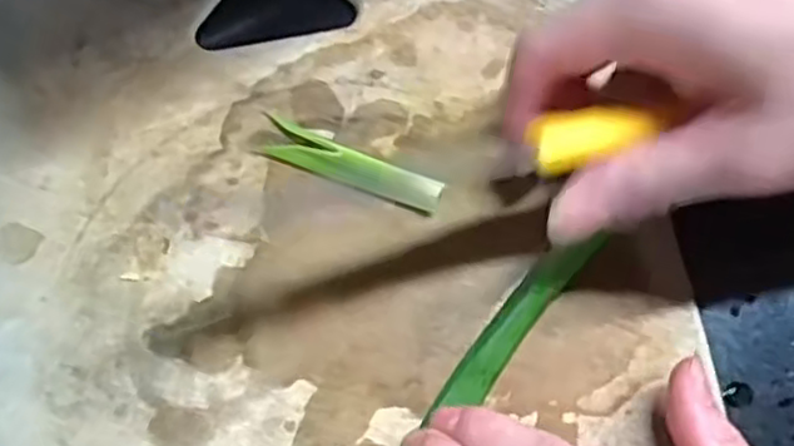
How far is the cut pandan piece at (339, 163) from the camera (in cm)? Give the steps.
Edge pixels: (264, 115), (445, 186)
Real size ~ 6.8 cm
Apparent size = sqrt((445 - 264)**2 + (186 - 115)**2) = 194 px
Focal length ~ 840 px
Depth = focal length * real size / apparent size = 840 * 6.8 / 194 = 29.4 cm
